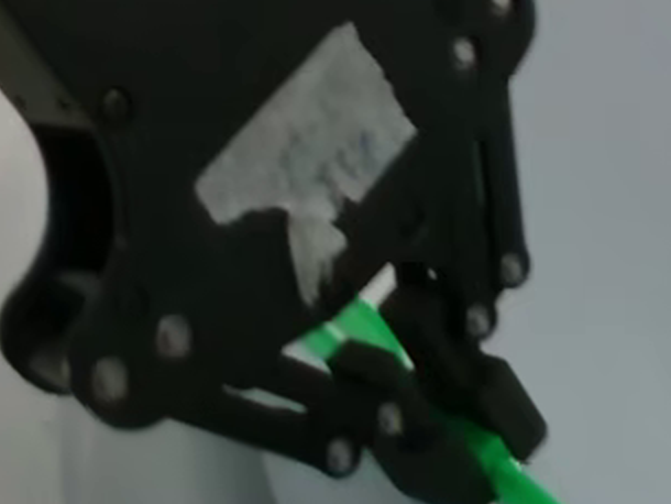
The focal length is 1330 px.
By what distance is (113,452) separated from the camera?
345mm

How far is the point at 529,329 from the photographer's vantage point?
20.29 inches

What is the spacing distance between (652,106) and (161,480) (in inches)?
9.63

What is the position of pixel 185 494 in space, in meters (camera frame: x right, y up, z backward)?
(-0.040, -0.065, -0.354)

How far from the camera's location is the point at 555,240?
1.684ft

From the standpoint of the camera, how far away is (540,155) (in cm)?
52.3

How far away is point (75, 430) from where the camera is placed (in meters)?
0.341

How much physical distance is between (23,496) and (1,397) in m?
0.028

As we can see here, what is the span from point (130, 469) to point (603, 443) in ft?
0.686

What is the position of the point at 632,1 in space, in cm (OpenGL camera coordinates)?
(11.2, 9.4, -50.5)

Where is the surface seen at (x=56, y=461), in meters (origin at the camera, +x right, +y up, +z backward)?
(-0.069, -0.052, -0.329)

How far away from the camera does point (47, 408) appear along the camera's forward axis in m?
0.339

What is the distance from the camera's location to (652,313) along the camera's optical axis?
19.00 inches

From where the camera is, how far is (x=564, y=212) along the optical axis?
0.513m

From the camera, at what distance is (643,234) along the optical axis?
49.0 centimetres
